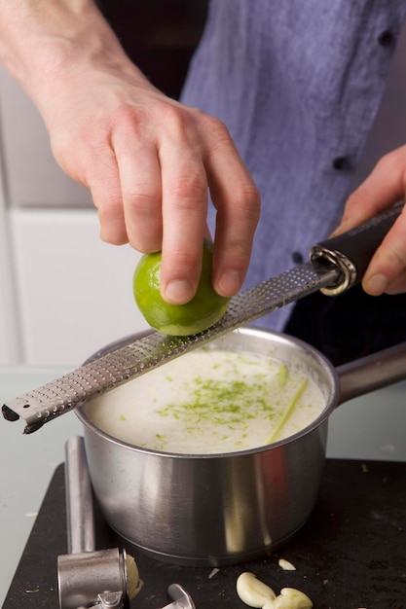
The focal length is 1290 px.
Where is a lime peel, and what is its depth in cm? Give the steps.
Pixel: (177, 313)
Edge pixels: (133, 282), (223, 314)
Size in pixels = √((223 - 133)² + (314 - 282)²) = 96 px
Real size ≈ 5.5 cm
Distance from the camera = focal length × real size / size in pixels = 1290 × 5.5 / 96 = 73.9 cm
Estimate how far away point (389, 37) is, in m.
0.95
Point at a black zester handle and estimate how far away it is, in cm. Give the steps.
Pixel: (353, 249)
Edge pixels: (321, 289), (403, 202)
Size in pixels = √((403 - 321)² + (289 - 202)²) = 120 px
Real size ≈ 7.6 cm
Distance from the camera = focal length × real size / size in pixels = 1290 × 7.6 / 120 = 81.7 cm
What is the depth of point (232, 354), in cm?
86.0
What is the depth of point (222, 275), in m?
0.73
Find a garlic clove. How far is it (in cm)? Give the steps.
Pixel: (254, 591)
Edge pixels: (238, 578), (272, 606)
Size in pixels = √((272 - 238)² + (606 - 578)²) = 44 px
Real size ≈ 2.5 cm
Distance from the camera = focal length × real size / size in pixels = 1290 × 2.5 / 44 = 73.3 cm
